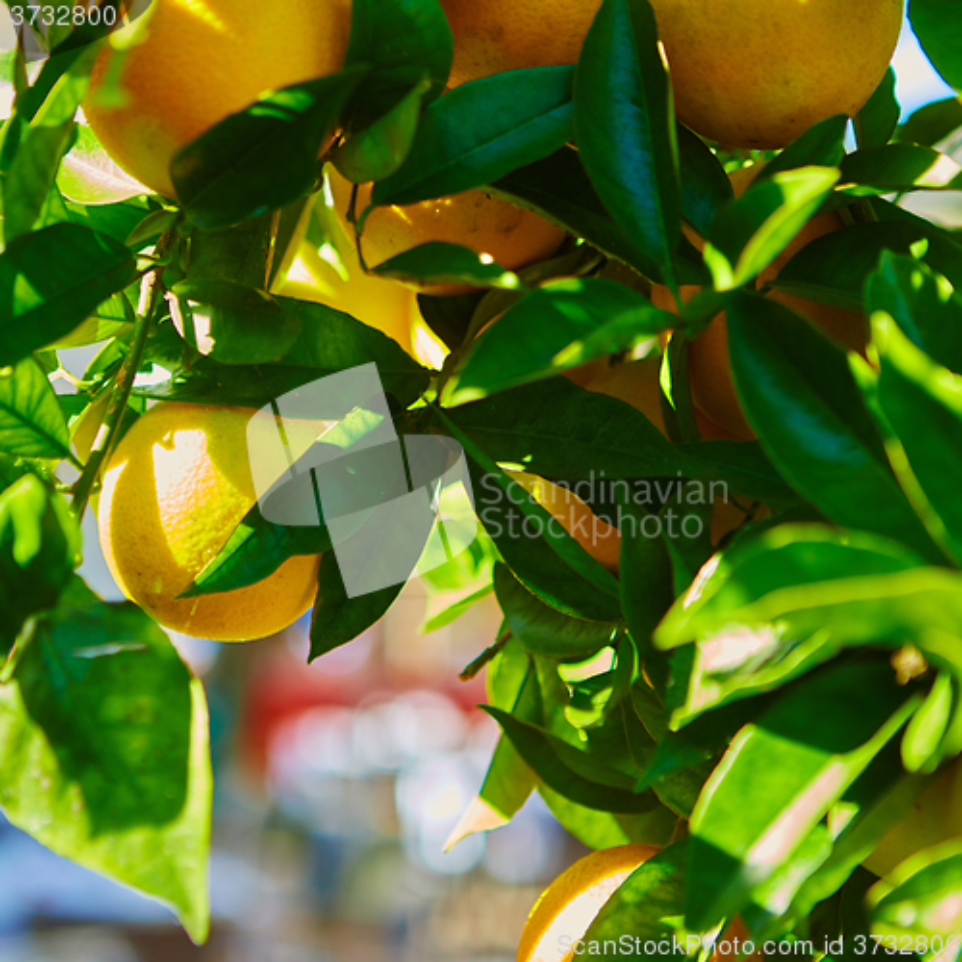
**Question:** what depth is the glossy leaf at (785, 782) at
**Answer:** 34 cm

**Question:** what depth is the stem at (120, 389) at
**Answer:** 46 cm

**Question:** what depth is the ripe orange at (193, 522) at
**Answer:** 48 cm

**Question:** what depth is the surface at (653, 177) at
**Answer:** 41 cm

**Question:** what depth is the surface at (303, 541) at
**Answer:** 45 cm

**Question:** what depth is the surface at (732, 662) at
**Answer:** 36 cm

